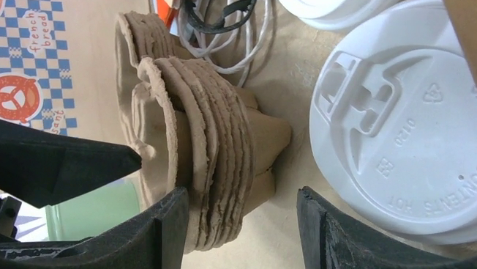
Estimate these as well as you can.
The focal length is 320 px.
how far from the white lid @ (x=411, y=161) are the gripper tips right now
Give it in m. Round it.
0.07 meters

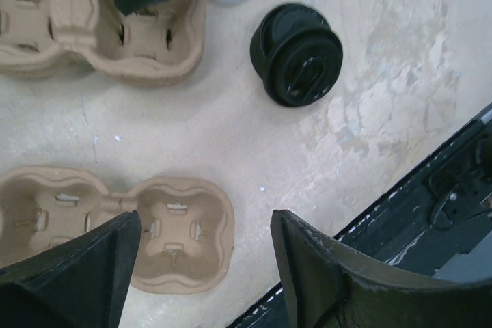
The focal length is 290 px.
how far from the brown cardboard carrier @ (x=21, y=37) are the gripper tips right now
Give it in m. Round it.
0.25 meters

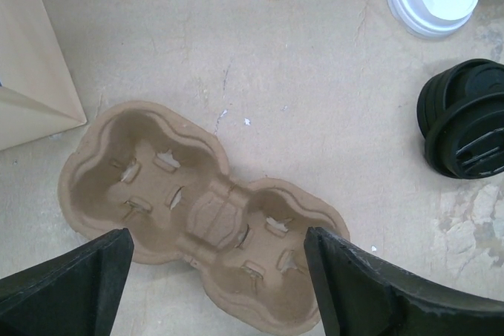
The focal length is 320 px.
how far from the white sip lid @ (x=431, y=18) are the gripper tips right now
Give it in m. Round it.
0.30 meters

